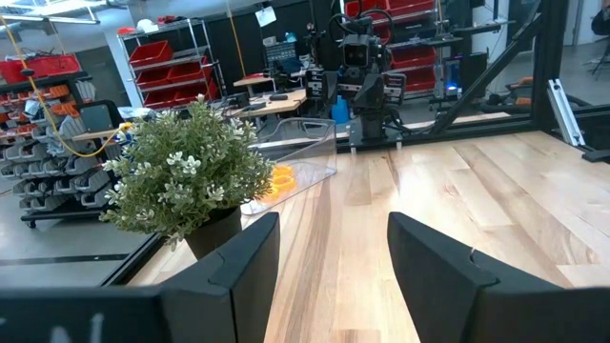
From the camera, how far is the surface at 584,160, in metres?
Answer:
0.525 m
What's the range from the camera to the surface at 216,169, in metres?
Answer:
0.357 m
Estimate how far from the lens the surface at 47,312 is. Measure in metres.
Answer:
0.035 m
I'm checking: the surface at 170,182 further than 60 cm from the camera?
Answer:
no
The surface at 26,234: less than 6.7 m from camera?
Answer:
yes
